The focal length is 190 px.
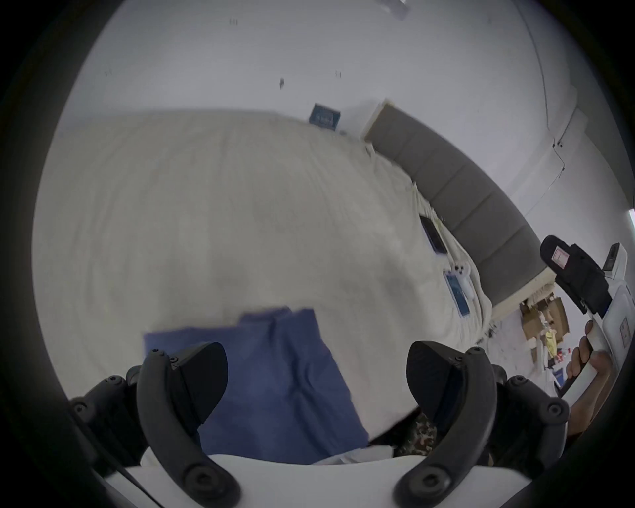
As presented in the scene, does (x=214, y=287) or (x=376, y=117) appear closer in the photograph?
(x=214, y=287)

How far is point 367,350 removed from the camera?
261 mm

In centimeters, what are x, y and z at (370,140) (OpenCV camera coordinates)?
(31.0, -67.7, 95.5)

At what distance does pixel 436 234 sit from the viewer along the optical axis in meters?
0.586

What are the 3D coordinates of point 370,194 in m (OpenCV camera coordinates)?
(0.161, -0.185, 0.546)

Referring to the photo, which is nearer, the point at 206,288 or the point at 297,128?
the point at 206,288

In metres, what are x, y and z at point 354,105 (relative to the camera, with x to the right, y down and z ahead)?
(0.218, -0.900, 0.890)

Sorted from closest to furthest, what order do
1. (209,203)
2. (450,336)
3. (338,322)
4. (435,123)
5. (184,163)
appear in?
1. (338,322)
2. (209,203)
3. (184,163)
4. (450,336)
5. (435,123)

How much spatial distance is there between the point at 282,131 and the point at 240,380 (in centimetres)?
77.7

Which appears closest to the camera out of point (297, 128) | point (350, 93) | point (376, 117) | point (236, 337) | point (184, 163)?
point (236, 337)

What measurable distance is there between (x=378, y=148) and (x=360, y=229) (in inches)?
29.85

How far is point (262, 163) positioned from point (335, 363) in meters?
0.461

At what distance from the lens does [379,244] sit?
42.2 cm

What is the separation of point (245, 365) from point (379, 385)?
0.200 m

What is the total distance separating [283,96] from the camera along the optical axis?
743 mm

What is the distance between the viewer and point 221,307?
0.215 meters

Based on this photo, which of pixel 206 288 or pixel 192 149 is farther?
pixel 192 149

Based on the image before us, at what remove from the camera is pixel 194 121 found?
469 mm

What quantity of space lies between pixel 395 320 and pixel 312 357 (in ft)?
0.591

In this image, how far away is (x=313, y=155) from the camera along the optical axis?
0.566m

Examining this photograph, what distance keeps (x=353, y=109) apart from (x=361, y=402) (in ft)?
4.305

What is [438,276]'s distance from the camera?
461 mm

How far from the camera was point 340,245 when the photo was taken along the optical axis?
1.204 ft
